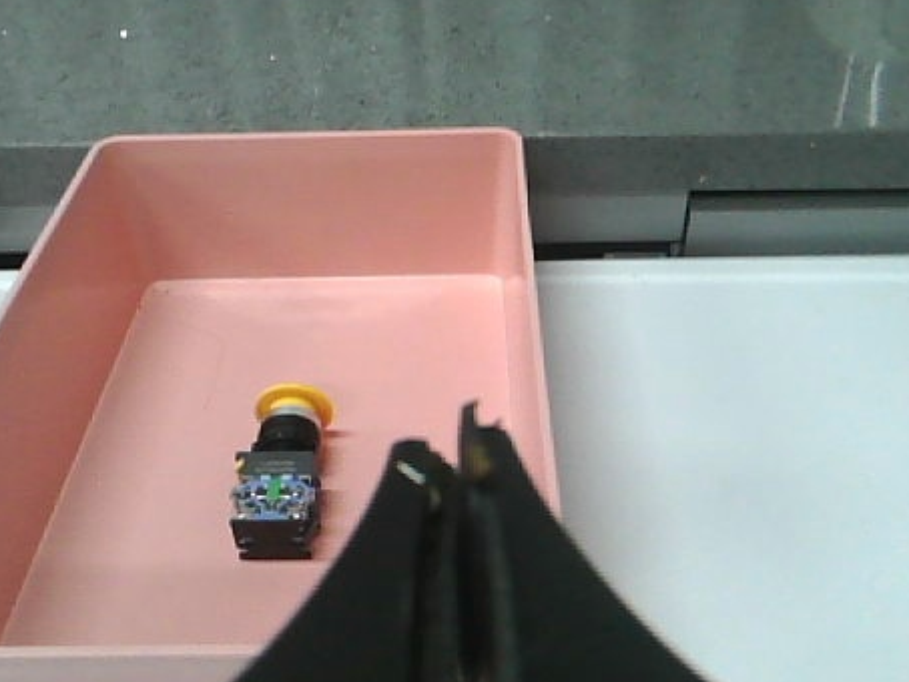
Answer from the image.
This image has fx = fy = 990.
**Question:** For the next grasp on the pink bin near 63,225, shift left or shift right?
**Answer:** left

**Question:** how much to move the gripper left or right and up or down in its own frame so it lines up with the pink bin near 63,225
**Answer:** left by 0.192 meters, then down by 0.096 meters

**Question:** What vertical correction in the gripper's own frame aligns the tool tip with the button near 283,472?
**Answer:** down by 0.184 meters

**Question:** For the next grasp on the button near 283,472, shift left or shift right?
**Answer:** left

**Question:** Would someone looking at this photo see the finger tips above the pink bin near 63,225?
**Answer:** no

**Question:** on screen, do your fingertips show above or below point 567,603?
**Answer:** above

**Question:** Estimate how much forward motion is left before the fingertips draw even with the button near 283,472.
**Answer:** 0.284 meters

